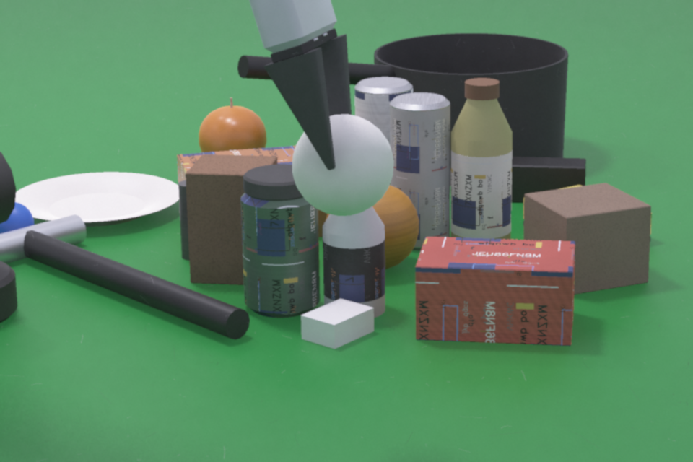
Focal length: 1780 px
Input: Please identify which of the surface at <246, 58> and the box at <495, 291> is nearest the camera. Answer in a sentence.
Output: Between the surface at <246, 58> and the box at <495, 291>, the lens is nearest to the box at <495, 291>.
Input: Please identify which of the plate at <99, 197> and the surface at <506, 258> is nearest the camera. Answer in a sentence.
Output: Between the plate at <99, 197> and the surface at <506, 258>, the lens is nearest to the surface at <506, 258>.
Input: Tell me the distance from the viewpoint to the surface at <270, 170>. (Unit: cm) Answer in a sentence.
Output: The estimated depth of the surface at <270, 170> from the camera is 143 cm.
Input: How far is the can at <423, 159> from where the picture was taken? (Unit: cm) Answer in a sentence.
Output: The distance between the lens and the can at <423, 159> is 156 cm.
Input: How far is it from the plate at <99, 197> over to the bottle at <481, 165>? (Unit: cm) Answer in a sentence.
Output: From the plate at <99, 197> to the bottle at <481, 165> it is 41 cm.
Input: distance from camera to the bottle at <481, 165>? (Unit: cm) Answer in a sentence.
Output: In this image, the depth of the bottle at <481, 165> is roughly 155 cm.
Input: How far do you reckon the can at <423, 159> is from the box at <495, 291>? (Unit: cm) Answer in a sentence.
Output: As the crow flies, the can at <423, 159> to the box at <495, 291> is 23 cm.
